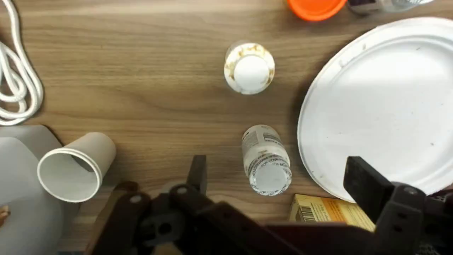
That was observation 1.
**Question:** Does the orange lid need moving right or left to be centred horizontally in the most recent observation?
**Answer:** left

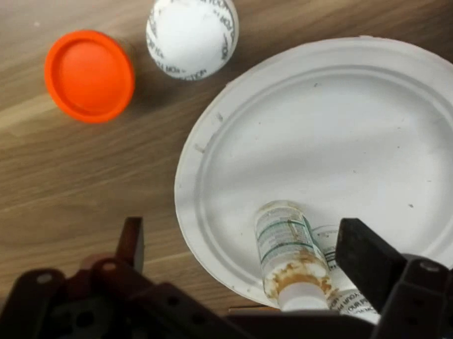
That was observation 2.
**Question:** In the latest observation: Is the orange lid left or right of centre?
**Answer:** left

